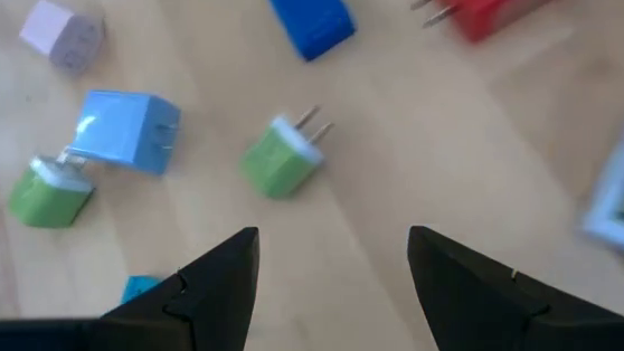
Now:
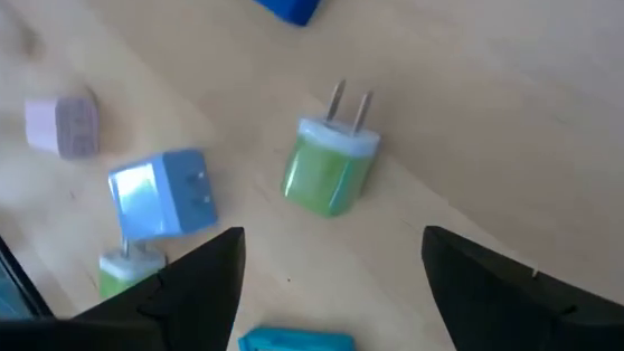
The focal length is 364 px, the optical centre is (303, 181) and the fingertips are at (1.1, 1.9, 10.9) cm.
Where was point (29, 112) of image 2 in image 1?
[38, 10]
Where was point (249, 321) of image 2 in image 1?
[143, 269]
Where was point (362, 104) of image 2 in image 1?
[322, 129]
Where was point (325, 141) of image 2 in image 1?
[289, 137]
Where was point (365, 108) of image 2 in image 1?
[323, 133]
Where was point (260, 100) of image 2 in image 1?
[248, 94]
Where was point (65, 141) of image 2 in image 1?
[60, 49]
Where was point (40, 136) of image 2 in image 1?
[37, 35]
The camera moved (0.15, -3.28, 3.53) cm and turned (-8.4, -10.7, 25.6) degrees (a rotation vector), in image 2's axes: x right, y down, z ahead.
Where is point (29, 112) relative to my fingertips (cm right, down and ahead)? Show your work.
Same point in image 1: (38, 10)
Lens distortion: small
With the camera's turn undone = (38, 10) rotated by (8.4, 10.7, -25.6) degrees = (65, 80)
Parallax in x = 65 - 29 = 36 px
Pixels from centre = 65 - 303 = -238 px
Depth = (focal length × move right - pixels from centre × move ahead) / parallax = (364 × 0.15 - (-238) × 3.53) / 36 = (54.6 - (-840.14)) / 36 = 894.74 / 36 = 24.9 cm
Right of the camera ≈ -19.0 cm
Down from the camera ≈ -4.8 cm
Offset = (right, down, depth) - fingertips = (-19.0, -4.8, 24.9) - (1.1, 1.9, 10.9) = (-20.1, -6.7, 14.0) cm
Between the fingers? no
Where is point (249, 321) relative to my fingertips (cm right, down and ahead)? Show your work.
Same point in image 1: (143, 269)
Lens distortion: small
With the camera's turn undone = (143, 269) rotated by (8.4, 10.7, -25.6) degrees = (258, 253)
Parallax in y = 253 - 321 = -68 px
Pixels from centre = 253 - 181 = 72 px
Depth = (focal length × move down - pixels from centre × move ahead) / parallax = (364 × (-3.28) - 72 × 3.53) / (-68) = (-1193.92 - 254.16) / (-68) = -1448.08 / (-68) = 21.3 cm
Right of the camera = (x - centre x) × depth / focal length = (249 - 303) × 21.3 / 364 = -3.2 cm
Down from the camera = (y - centre y) × depth / focal length = (321 - 181) × 21.3 / 364 = 8.2 cm
Offset = (right, down, depth) - fingertips = (-3.2, 8.2, 21.3) - (1.1, 1.9, 10.9) = (-4.3, 6.3, 10.4) cm
Between the fingers? no
